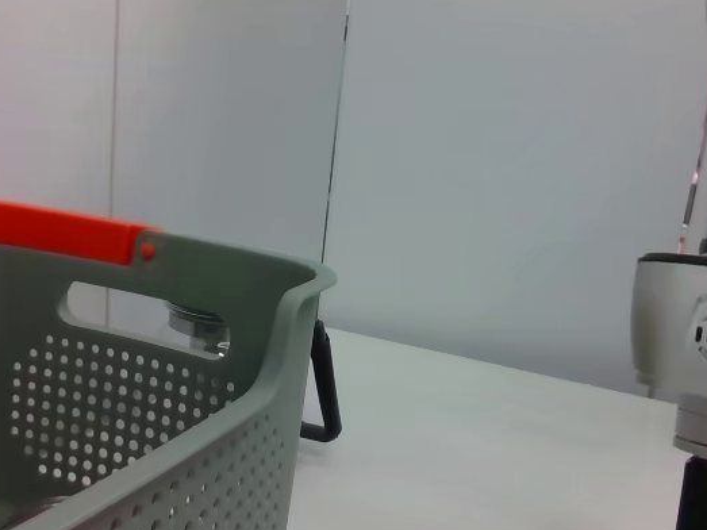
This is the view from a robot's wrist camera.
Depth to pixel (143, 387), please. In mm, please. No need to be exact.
approx. 456mm
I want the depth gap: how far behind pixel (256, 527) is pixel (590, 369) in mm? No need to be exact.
approx. 584mm
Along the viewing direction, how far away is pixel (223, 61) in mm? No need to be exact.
approx. 732mm
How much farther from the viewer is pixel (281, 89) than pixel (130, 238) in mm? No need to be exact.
approx. 391mm
